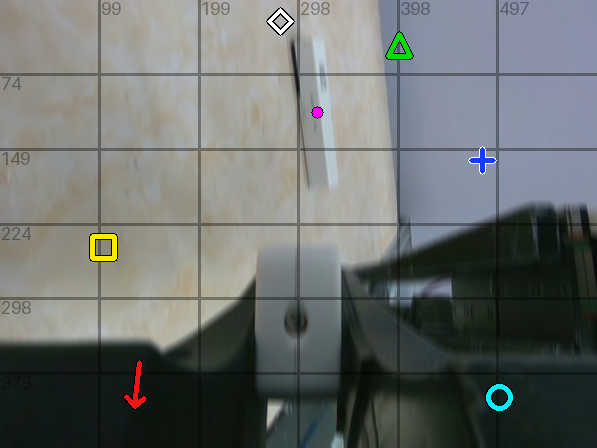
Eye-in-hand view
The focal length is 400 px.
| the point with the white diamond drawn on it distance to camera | 15 in |
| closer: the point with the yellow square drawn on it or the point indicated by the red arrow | The point indicated by the red arrow |
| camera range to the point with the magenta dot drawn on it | 16 in |
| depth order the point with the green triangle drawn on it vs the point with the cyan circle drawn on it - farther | The point with the green triangle drawn on it |
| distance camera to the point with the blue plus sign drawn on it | 29 in |
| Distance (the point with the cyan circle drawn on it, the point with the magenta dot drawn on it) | 16 in |
